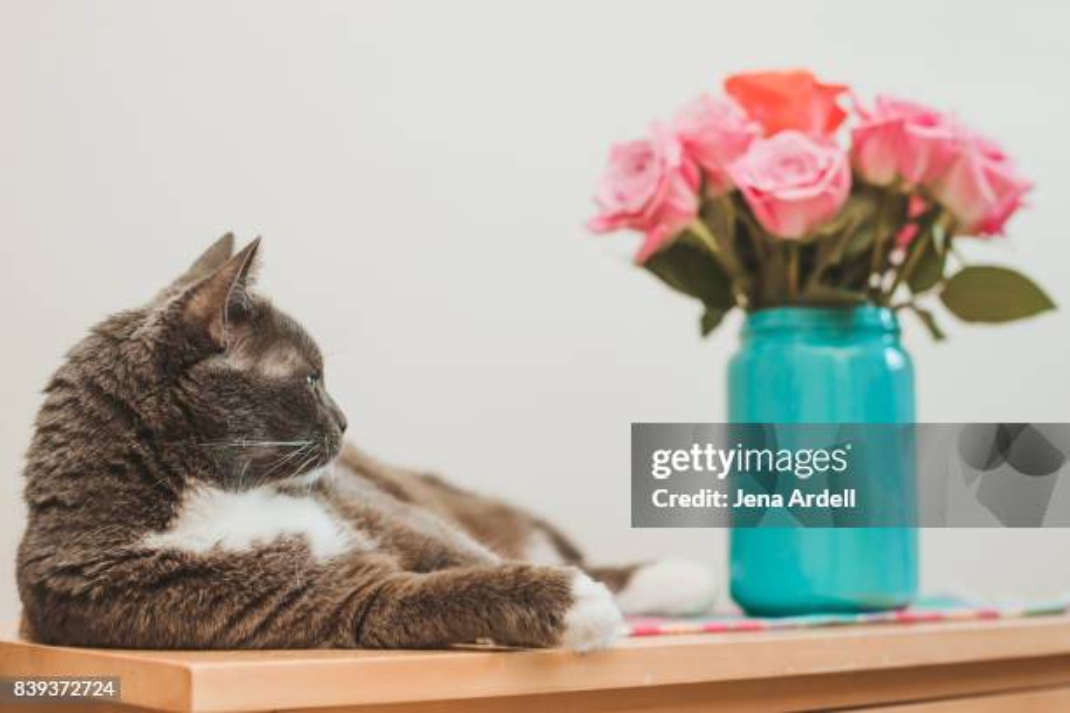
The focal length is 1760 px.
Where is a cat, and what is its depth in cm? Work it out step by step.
Location: (275, 502)
Opposite edges: (39, 429), (700, 607)
Span in pixels = √((700 − 39)² + (607 − 429)²) = 685 px
True span ≈ 30.8 cm
Depth = focal length × true span / span in pixels = 1760 × 30.8 / 685 = 79.1 cm
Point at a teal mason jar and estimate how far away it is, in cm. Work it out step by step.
Location: (824, 394)
Opposite edges: (824, 310), (827, 610)
Span in pixels = √((827 − 824)² + (610 − 310)²) = 300 px
True span ≈ 16.9 cm
Depth = focal length × true span / span in pixels = 1760 × 16.9 / 300 = 99.1 cm
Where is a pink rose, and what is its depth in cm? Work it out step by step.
Location: (647, 191)
Opposite edges: (635, 257), (670, 133)
Span in pixels = √((670 − 635)² + (257 − 133)²) = 129 px
True span ≈ 7.3 cm
Depth = focal length × true span / span in pixels = 1760 × 7.3 / 129 = 99.6 cm
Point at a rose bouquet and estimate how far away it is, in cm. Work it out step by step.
Location: (817, 205)
Opposite edges: (604, 177), (1002, 226)
Span in pixels = √((1002 − 604)² + (226 − 177)²) = 401 px
True span ≈ 23.0 cm
Depth = focal length × true span / span in pixels = 1760 × 23.0 / 401 = 100.9 cm
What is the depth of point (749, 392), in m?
1.01
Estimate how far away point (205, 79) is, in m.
1.05
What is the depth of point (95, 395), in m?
0.79
